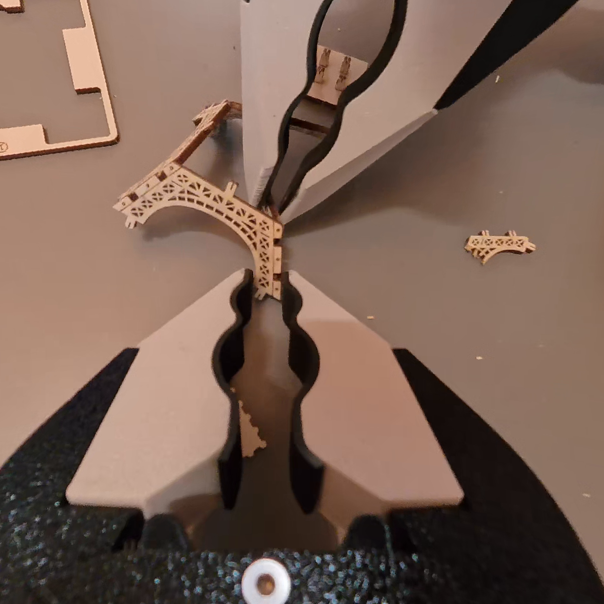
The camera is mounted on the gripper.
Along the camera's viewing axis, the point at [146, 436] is 7.1 centimeters out.
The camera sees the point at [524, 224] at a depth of 19.8 centimeters.
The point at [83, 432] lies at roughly 7.0 centimeters from the camera.
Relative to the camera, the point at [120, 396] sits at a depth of 7.9 centimeters.
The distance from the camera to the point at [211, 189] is 13.2 centimeters.
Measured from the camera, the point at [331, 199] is 17.9 centimeters away.
